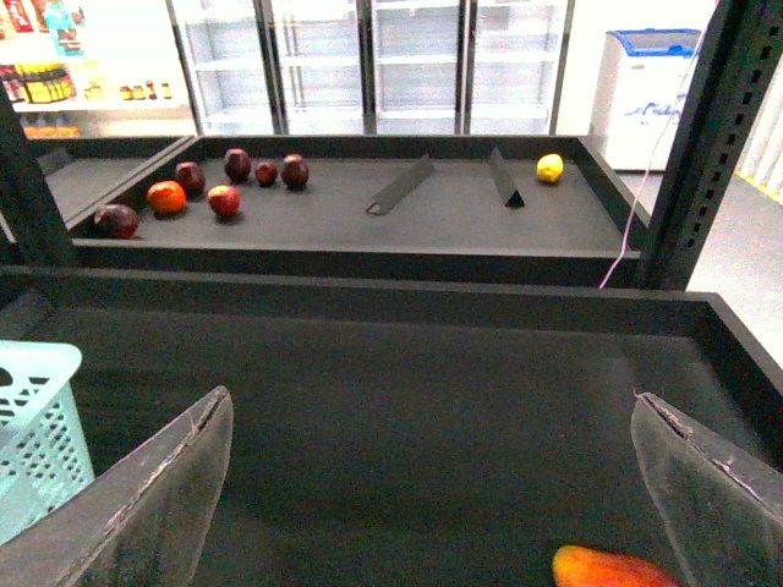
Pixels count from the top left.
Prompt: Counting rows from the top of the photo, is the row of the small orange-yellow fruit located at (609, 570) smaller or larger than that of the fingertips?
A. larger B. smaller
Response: A

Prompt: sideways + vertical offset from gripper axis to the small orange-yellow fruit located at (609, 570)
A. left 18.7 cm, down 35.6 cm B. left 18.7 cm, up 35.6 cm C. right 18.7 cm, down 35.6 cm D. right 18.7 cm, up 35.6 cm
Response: C

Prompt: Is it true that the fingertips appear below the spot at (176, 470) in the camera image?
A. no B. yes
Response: A

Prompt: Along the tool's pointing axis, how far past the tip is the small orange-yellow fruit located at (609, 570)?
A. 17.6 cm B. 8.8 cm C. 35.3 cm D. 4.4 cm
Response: A

